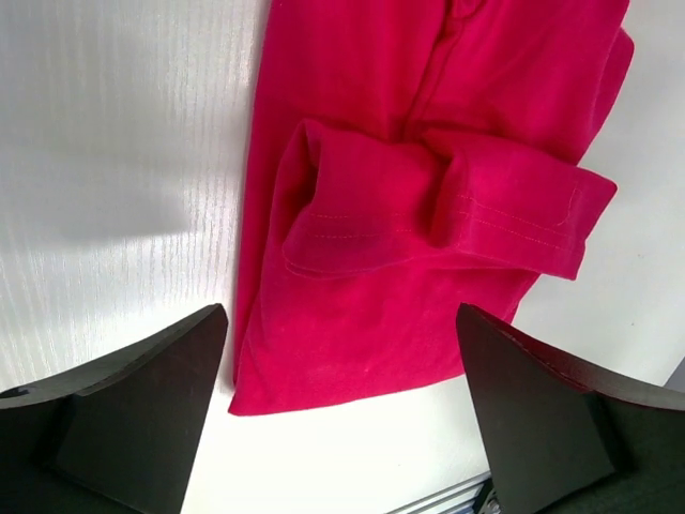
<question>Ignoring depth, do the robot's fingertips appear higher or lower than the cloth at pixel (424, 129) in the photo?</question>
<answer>The robot's fingertips are lower in the photo.</answer>
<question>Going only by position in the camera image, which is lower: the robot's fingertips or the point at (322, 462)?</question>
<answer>In the camera image, the point at (322, 462) appears lower than the robot's fingertips.</answer>
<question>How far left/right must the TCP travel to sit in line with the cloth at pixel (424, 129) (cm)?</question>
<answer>About 3.7cm to the right, I think.</answer>
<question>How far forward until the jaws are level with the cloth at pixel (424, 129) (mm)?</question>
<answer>Estimated 82mm.</answer>
